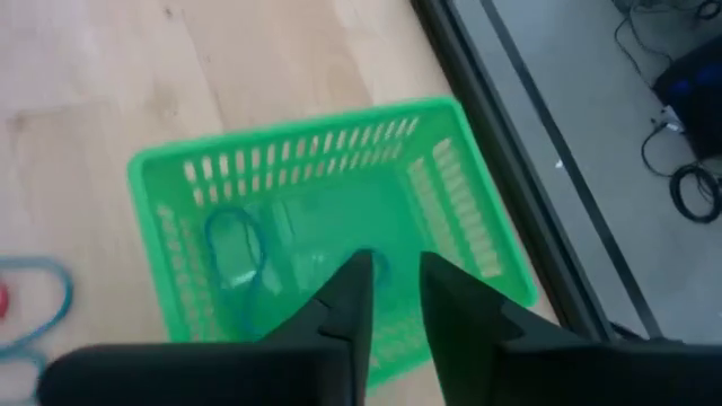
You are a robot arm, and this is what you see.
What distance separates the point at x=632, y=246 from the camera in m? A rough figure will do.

1.5 metres.

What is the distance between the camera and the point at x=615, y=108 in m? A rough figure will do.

I'd estimate 1.7 metres.

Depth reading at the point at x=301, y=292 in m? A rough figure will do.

Around 0.2 metres.

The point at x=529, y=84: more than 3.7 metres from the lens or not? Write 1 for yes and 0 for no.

0

